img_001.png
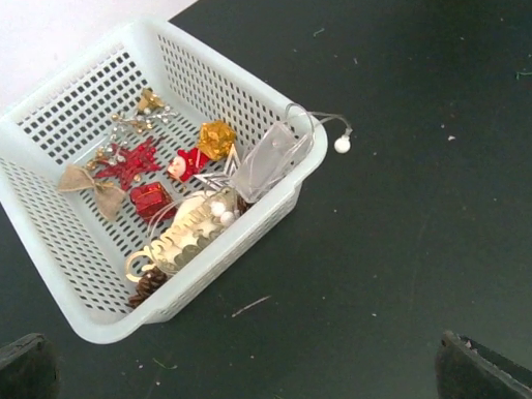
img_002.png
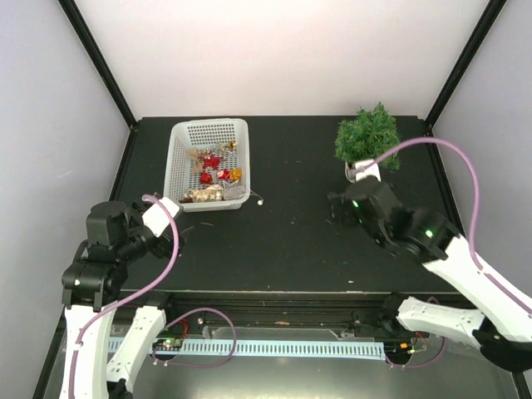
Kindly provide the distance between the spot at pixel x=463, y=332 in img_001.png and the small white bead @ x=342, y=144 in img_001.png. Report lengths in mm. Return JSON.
{"estimate_mm": 203}
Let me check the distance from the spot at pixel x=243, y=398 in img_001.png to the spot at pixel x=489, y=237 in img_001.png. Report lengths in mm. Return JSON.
{"estimate_mm": 267}
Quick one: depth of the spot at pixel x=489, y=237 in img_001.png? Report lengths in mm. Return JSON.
{"estimate_mm": 379}
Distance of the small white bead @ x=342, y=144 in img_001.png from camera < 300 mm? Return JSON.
{"estimate": false}
